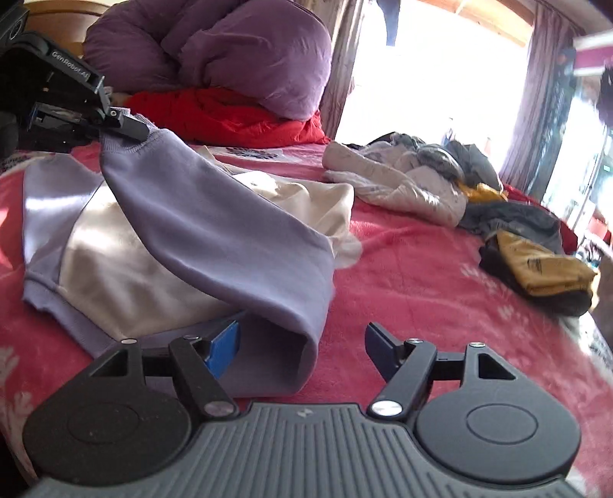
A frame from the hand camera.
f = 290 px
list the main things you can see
gripper, lavender and cream garment, bed, purple duvet, clothes pile, curtains, window
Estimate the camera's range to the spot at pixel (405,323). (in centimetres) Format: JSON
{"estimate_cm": 21.8}
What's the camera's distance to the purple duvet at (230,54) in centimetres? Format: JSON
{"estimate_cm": 59.5}
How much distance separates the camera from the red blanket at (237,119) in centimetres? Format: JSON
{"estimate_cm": 66.4}
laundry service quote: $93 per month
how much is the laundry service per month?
$93
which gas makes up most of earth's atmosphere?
nitrogen
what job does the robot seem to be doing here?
It seems to be handling or folding a garment on a bed.
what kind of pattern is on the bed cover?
It has a pale leafy or floral pattern on a red background.
